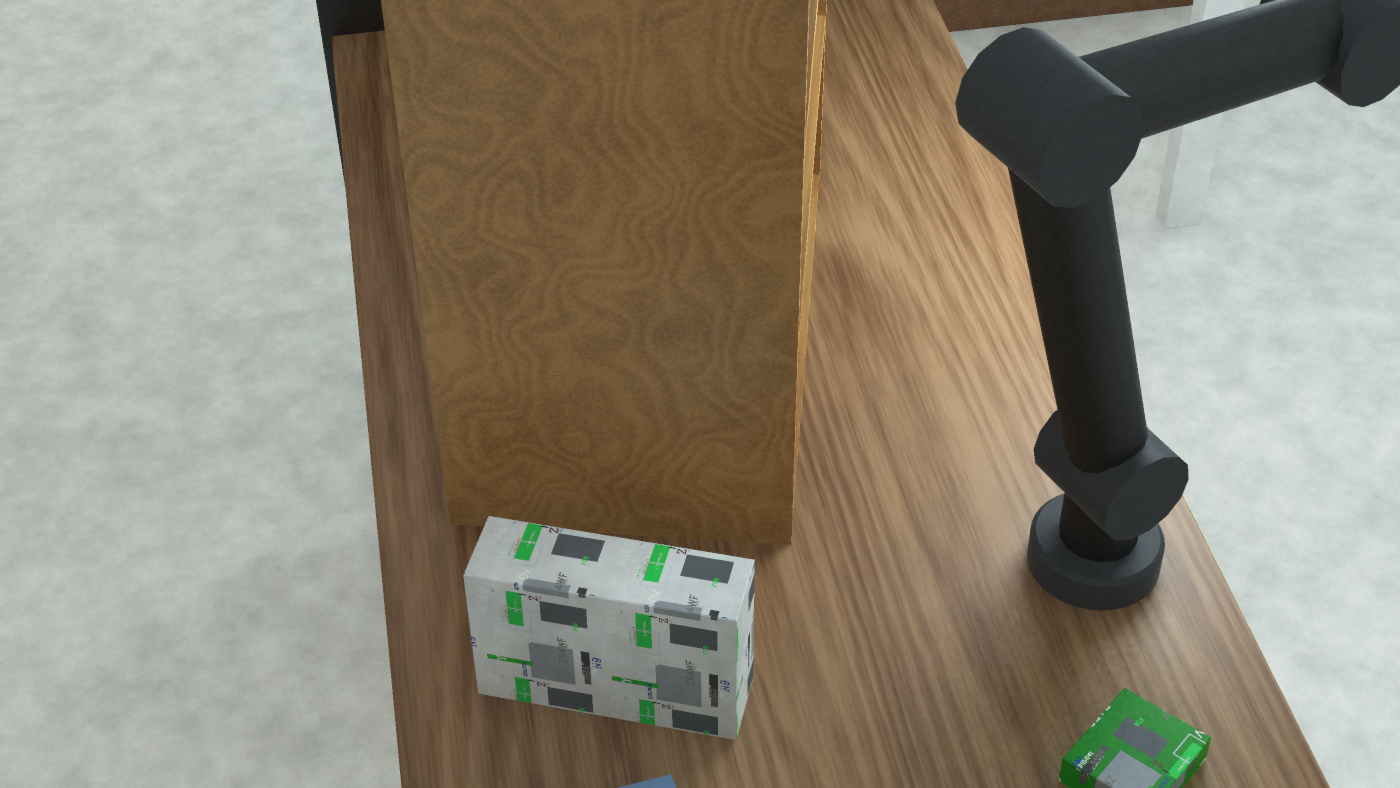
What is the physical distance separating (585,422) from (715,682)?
23.5 cm

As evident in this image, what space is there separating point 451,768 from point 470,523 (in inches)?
9.48

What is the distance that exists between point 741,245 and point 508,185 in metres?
0.167

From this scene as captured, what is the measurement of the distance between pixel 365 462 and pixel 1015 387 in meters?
1.246

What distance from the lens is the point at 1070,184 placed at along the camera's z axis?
1233 mm

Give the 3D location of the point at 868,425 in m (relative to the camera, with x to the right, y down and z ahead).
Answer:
(0.142, 0.027, 1.723)

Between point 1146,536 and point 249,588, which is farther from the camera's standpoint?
point 249,588

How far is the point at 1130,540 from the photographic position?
1552 mm

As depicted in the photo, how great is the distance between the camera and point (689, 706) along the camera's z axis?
1.465 m

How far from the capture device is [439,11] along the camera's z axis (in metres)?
1.314

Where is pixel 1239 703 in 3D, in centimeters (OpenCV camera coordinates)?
(39.7, 22.8, 150.1)

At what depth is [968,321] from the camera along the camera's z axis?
1.821 metres

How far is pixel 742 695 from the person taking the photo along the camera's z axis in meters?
1.476

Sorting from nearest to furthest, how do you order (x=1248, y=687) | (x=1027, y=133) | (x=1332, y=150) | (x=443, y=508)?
(x=1027, y=133), (x=1248, y=687), (x=443, y=508), (x=1332, y=150)

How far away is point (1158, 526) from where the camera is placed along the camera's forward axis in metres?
1.587

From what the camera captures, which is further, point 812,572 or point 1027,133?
point 812,572

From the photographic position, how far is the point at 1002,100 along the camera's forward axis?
1.230m
